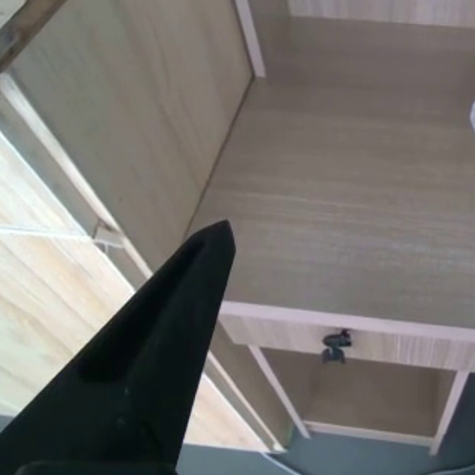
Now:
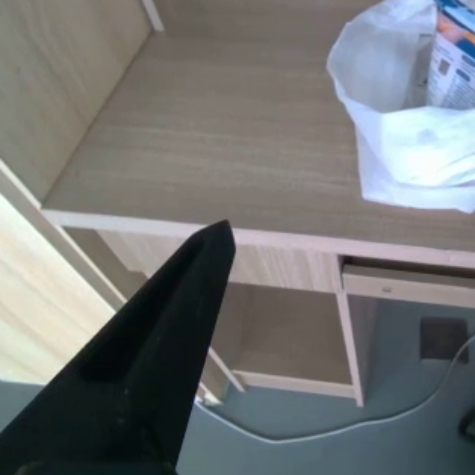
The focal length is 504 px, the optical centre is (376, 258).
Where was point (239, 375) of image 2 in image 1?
[309, 425]
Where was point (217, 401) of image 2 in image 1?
[282, 449]
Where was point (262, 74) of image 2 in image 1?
[383, 130]
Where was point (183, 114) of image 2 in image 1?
[304, 177]
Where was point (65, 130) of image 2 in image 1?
[184, 202]
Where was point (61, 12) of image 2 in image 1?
[186, 73]
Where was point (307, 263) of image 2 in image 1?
[448, 349]
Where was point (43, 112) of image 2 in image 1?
[168, 186]
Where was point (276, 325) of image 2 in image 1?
[346, 371]
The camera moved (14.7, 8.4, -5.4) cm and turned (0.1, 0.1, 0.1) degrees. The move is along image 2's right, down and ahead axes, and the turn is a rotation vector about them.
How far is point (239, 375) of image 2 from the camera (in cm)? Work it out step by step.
Match in image 1: (309, 425)
Lens distortion: small
With the camera's turn undone = (309, 425) rotated by (-0.1, -0.1, -0.1) degrees = (308, 426)
Shift in x = 308 - 239 = 69 px
Pixels from centre = 308 - 376 = -68 px
Depth = (focal length * move right - pixels from centre * move ahead) / shift = (504 * 14.7 - (-68) * (-5.4)) / 69 = (7408.8 - 367.2) / 69 = 7041.6 / 69 = 102.1 cm
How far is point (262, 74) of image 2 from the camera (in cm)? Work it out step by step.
Match in image 1: (383, 130)
Lens distortion: small
With the camera's turn undone = (383, 130) rotated by (-0.1, -0.1, -0.1) degrees = (382, 131)
Shift in x = 382 - 262 = 120 px
Pixels from centre = 382 - 376 = 6 px
Depth = (focal length * move right - pixels from centre * move ahead) / shift = (504 * 14.7 - 6 * (-5.4)) / 120 = (7408.8 - (-32.4)) / 120 = 7441.2 / 120 = 62.0 cm
